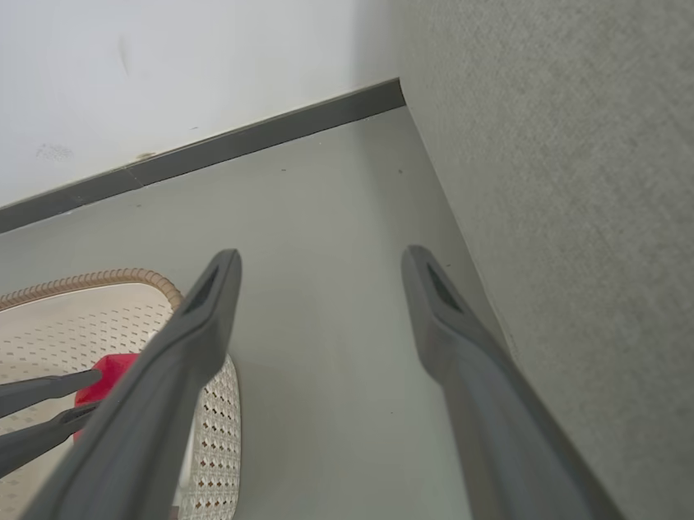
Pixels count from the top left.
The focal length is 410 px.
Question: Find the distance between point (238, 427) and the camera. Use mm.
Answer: 358 mm

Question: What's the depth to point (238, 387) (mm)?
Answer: 381 mm

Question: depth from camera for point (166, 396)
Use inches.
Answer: 2.8 in

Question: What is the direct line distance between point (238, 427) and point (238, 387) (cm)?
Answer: 3.7 cm

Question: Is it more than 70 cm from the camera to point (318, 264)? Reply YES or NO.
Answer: NO

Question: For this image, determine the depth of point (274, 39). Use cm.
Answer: 42.2 cm

